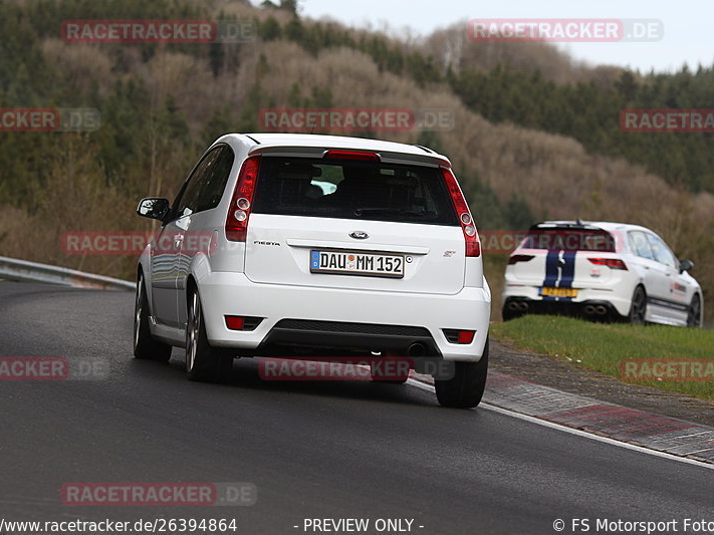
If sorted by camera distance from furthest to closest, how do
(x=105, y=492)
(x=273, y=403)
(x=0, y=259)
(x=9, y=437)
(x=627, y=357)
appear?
(x=0, y=259) → (x=627, y=357) → (x=273, y=403) → (x=9, y=437) → (x=105, y=492)

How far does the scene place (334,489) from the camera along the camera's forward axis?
12203 millimetres

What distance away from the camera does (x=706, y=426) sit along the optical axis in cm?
1906

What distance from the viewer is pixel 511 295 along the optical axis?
131 feet

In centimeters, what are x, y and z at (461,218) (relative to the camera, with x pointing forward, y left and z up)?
(1875, -73, 34)

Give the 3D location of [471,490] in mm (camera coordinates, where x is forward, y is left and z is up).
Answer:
(12758, -546, -1063)

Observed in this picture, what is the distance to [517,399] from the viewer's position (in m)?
20.8

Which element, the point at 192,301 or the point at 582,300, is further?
the point at 582,300

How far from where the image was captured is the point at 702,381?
2519 cm

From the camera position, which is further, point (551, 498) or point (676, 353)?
point (676, 353)

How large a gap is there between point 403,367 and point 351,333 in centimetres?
387

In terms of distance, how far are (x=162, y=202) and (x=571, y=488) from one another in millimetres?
8989

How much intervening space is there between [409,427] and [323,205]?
2221 millimetres

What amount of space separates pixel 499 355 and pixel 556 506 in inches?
585

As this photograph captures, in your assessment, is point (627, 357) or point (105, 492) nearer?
point (105, 492)

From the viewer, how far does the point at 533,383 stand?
22765 millimetres

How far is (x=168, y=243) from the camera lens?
2124cm

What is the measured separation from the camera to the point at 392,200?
18.6m

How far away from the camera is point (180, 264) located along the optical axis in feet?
65.7

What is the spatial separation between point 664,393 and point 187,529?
13227 mm

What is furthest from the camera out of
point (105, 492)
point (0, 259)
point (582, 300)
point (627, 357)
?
point (0, 259)

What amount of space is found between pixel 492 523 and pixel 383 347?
271 inches

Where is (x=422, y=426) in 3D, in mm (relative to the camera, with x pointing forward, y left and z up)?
(17000, -415, -1008)
